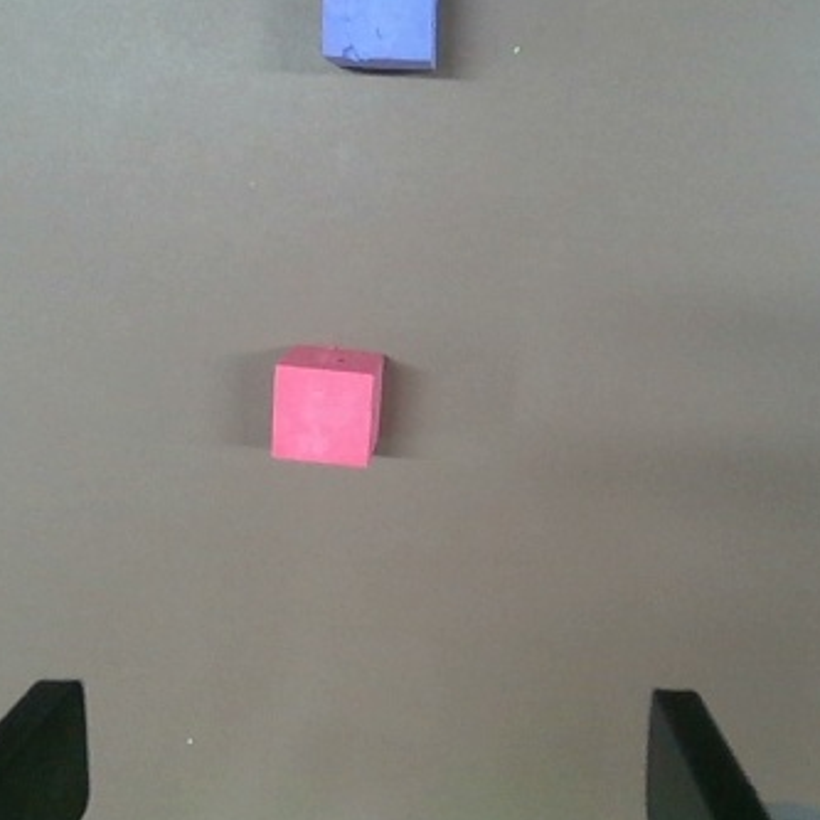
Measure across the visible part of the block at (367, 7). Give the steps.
True span ≈ 6.2 cm
Edges: (323, 7), (437, 7)
Span in the image = 437 - 323 = 114 px
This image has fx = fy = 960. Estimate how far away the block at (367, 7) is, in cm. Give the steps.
Distance = focal length × true span / span in the image = 960 × 6.2 / 114 = 52.2 cm
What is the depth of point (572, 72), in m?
0.580
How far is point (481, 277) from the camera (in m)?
0.609
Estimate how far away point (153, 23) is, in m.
0.583
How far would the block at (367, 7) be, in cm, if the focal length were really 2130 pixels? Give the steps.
Distance = focal length × true span / span in the image = 2130 × 6.2 / 114 = 115.8 cm
